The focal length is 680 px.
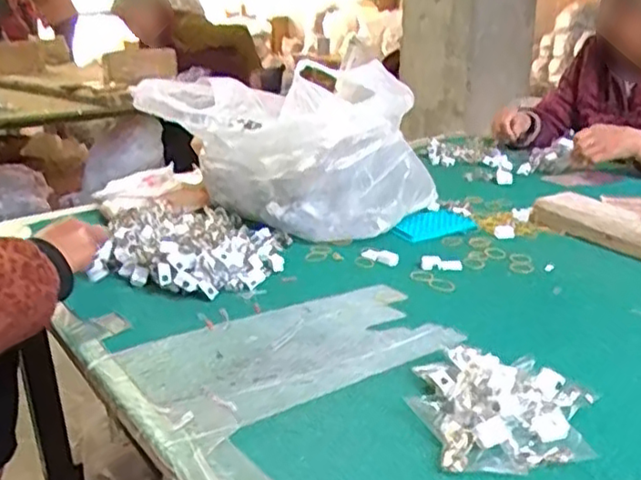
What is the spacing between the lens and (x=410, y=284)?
2.949 feet

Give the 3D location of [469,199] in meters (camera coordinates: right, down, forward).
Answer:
(0.265, -0.072, 1.213)

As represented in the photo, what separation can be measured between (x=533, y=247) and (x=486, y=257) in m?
0.086

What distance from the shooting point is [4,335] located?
69.0 cm

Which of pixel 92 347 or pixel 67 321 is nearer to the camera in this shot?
pixel 92 347

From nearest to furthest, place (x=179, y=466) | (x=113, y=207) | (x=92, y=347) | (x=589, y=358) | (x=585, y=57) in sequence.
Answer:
1. (x=179, y=466)
2. (x=589, y=358)
3. (x=92, y=347)
4. (x=113, y=207)
5. (x=585, y=57)

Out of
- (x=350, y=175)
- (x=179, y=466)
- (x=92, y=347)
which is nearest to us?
(x=179, y=466)

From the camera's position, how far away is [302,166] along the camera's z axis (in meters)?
0.989

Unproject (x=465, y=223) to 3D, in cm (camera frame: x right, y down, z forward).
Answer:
(23.3, -2.7, 109.3)

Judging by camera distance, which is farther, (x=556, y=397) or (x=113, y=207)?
(x=113, y=207)

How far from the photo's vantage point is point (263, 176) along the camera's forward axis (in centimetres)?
103.0

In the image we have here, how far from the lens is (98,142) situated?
272.7 centimetres

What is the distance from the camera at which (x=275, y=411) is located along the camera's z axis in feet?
2.093

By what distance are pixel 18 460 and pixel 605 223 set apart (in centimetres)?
120.4

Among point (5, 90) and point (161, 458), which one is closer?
point (161, 458)

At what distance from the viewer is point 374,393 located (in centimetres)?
65.5

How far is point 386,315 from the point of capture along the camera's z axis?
0.812 meters

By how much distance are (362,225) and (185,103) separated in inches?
13.09

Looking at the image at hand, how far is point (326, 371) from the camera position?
0.696 m

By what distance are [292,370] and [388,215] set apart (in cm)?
38.3

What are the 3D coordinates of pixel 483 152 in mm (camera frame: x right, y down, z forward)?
(362, -196, 1515)

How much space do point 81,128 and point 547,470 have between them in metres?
2.501

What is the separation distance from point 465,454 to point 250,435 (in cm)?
18.6
